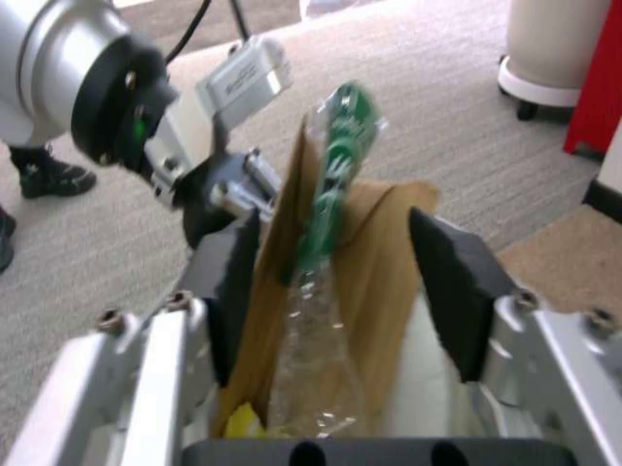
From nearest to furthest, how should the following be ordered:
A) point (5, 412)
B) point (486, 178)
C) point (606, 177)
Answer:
point (5, 412) < point (606, 177) < point (486, 178)

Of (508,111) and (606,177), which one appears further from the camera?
(508,111)

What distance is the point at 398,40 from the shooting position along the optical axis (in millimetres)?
1877

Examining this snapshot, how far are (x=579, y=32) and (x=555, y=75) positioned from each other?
0.349ft

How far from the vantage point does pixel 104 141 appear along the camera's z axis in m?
0.173

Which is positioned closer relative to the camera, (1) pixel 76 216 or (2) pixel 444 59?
(1) pixel 76 216

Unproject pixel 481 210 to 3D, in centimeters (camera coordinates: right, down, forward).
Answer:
(45.1, -5.0, 82.9)

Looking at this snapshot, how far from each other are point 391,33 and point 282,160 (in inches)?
53.47

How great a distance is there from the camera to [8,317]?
74.6cm

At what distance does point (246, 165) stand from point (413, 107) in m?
1.211

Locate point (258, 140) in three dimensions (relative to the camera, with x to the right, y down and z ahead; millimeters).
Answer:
(-205, -270, 1188)

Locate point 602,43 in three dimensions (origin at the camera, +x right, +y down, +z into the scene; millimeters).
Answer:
(744, -372, 793)

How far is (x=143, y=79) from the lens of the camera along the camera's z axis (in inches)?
6.87

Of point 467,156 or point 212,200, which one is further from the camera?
point 467,156

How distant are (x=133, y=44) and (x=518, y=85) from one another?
1254mm

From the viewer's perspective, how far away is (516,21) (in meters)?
1.023

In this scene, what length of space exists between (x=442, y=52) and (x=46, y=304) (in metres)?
1.833

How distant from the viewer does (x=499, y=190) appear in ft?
2.866

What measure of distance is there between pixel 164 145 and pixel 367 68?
63.51 inches

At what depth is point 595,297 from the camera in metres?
0.616

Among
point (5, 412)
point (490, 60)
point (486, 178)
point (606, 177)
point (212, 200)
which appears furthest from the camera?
point (490, 60)

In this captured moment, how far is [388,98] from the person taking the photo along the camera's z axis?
1354 millimetres

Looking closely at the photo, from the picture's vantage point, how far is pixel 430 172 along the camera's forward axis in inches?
38.10
